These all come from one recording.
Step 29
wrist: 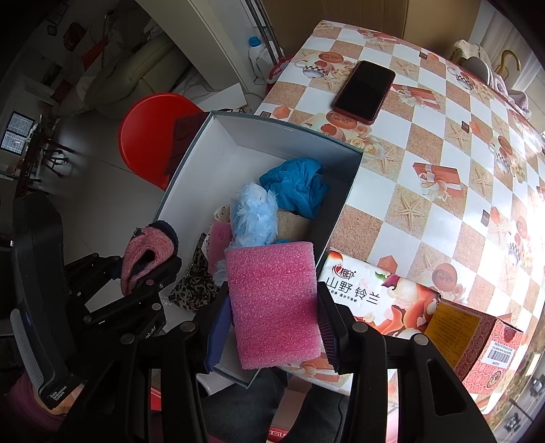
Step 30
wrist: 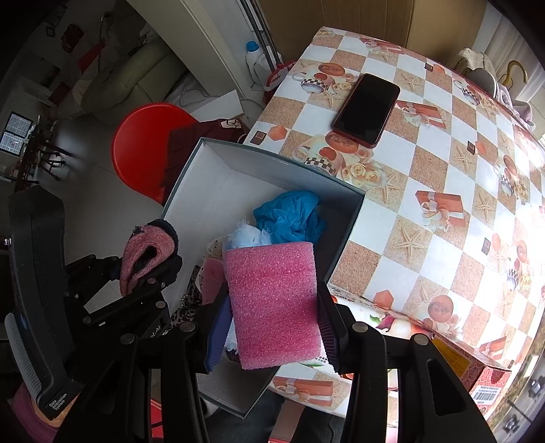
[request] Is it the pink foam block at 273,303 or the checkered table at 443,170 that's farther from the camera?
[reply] the checkered table
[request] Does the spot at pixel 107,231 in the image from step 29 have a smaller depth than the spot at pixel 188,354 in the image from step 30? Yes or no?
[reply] no
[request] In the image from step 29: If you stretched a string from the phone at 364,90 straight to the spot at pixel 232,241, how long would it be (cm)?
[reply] roughly 33.2 cm
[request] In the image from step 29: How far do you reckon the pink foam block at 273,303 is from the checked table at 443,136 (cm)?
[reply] roughly 38.3 cm
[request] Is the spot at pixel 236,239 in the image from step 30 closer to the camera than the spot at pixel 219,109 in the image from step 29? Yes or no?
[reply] yes
